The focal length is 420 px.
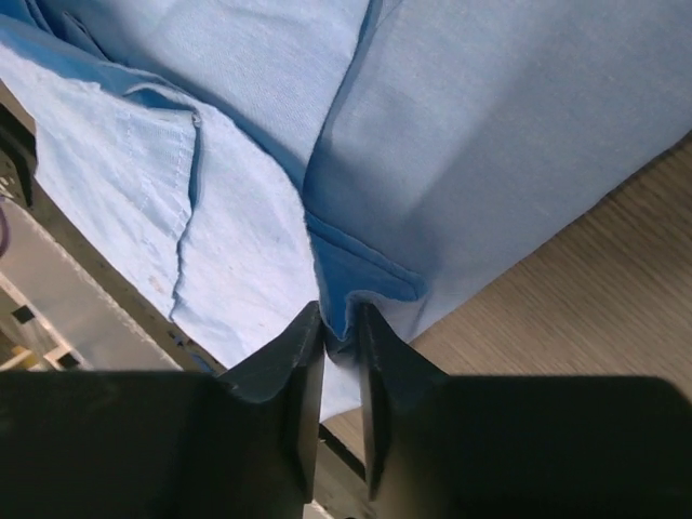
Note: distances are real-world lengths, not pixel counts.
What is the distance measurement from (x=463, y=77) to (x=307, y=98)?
47 millimetres

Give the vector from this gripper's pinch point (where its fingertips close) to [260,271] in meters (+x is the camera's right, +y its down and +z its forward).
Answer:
(-0.033, -0.013, 0.024)

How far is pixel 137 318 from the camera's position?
0.393 meters

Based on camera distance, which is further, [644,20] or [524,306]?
[524,306]

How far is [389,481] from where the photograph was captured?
0.066m

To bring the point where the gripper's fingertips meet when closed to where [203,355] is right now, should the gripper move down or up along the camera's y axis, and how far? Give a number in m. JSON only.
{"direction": "down", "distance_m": 0.062}

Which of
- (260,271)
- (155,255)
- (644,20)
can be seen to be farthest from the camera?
(155,255)

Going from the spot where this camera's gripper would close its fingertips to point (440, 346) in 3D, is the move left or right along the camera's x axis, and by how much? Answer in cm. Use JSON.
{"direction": "right", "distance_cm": 4.2}

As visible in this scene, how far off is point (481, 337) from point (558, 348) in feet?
0.090

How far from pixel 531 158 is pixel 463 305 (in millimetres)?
68

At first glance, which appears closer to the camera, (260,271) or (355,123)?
(355,123)

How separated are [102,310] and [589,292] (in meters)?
0.470

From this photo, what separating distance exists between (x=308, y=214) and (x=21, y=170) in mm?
335

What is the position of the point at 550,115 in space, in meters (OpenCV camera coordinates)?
(0.047, -0.033, 0.097)

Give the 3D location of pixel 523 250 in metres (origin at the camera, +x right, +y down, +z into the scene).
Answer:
(0.053, -0.003, 0.127)

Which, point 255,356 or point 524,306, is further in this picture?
point 524,306

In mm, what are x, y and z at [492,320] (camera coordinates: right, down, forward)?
(53, 22, 154)

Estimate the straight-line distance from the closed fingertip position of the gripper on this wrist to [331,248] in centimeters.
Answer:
2.2

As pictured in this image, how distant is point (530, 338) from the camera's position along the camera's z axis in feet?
0.488

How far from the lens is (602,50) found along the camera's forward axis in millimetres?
86

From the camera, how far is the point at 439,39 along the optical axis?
10.1 centimetres

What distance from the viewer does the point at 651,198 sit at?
0.104m

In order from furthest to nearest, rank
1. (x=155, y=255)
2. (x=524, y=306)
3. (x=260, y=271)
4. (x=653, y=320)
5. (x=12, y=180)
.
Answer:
(x=12, y=180) → (x=155, y=255) → (x=260, y=271) → (x=524, y=306) → (x=653, y=320)

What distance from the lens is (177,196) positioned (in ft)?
0.563

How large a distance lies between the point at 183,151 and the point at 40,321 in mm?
735

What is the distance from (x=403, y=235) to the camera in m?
0.142

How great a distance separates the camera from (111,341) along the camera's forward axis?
1.648 ft
